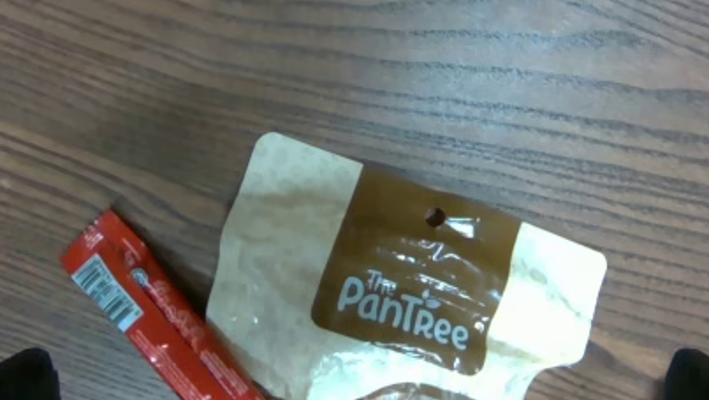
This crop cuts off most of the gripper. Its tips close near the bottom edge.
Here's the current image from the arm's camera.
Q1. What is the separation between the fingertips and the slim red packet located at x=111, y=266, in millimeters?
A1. 167 mm.

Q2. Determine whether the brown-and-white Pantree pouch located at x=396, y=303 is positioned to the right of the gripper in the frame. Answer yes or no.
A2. Yes.

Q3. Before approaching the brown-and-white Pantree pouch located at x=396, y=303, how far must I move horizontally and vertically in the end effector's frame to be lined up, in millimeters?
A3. 19 mm right, 68 mm down.

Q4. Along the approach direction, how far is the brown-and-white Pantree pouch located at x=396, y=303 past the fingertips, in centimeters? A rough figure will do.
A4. 11 cm.

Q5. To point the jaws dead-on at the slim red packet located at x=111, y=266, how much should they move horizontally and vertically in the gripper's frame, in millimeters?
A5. 97 mm left, 62 mm down.

